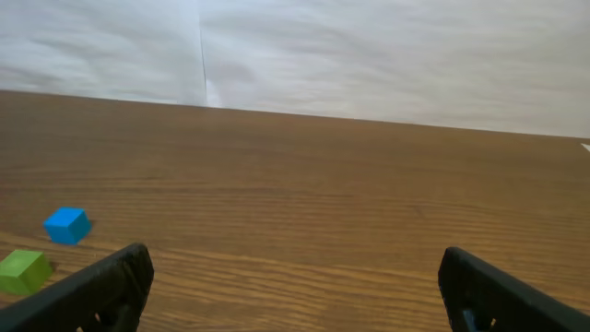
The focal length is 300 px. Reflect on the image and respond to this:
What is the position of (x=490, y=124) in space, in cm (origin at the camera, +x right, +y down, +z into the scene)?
(40.2, -9.0, 61.1)

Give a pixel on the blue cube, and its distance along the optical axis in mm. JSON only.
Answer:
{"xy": [67, 226], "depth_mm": 304}

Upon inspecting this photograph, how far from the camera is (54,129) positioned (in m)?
0.53

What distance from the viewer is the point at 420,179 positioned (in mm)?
452

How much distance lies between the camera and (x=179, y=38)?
57.7 cm

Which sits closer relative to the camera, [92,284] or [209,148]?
[92,284]

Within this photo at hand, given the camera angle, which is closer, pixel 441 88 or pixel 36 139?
pixel 36 139

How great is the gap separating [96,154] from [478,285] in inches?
20.73

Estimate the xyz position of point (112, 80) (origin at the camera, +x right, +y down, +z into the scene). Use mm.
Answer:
(-386, -188, 638)

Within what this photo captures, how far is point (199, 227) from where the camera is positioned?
0.34 meters

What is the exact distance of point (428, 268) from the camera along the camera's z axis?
0.31 meters

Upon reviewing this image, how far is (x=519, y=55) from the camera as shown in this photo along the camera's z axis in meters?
0.53

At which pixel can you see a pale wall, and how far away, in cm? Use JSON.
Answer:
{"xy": [369, 55], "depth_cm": 56.2}

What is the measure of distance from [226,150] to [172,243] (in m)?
0.20

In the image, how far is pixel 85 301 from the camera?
71mm

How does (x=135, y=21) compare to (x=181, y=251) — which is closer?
(x=181, y=251)

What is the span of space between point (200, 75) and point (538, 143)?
2.228 ft

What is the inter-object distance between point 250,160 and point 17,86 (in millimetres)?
604

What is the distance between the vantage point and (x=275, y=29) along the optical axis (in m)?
0.55
